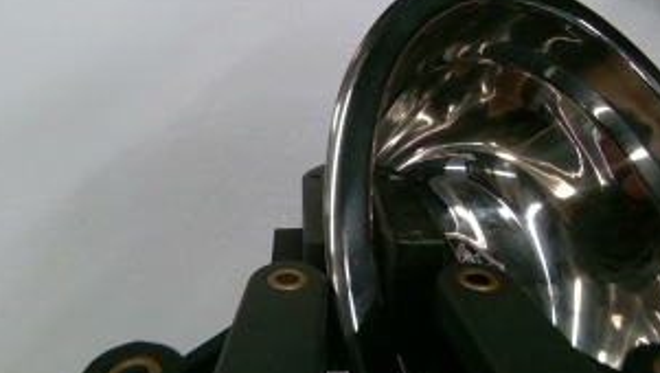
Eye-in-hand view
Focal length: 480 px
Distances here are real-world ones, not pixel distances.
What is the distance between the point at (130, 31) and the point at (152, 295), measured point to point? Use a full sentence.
The estimated distance from the point at (152, 295) to the point at (130, 31) is 12.6 centimeters.
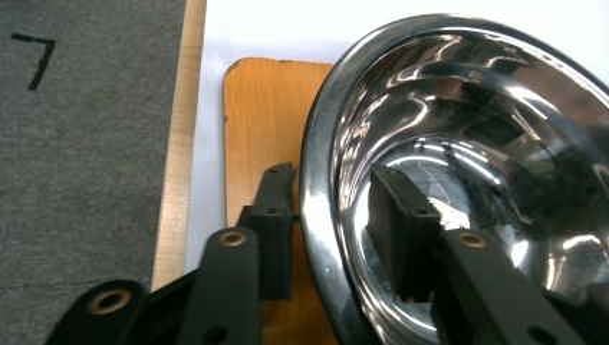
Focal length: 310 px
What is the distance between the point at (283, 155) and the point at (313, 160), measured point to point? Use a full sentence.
The estimated distance from the point at (313, 160) to the point at (283, 155) is 4.8 centimeters.
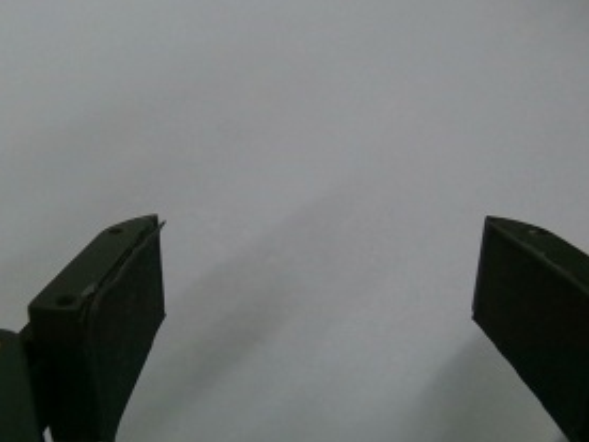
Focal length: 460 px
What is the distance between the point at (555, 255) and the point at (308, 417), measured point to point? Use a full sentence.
The estimated distance from the point at (308, 417) to the point at (555, 255) is 9.2 centimeters.
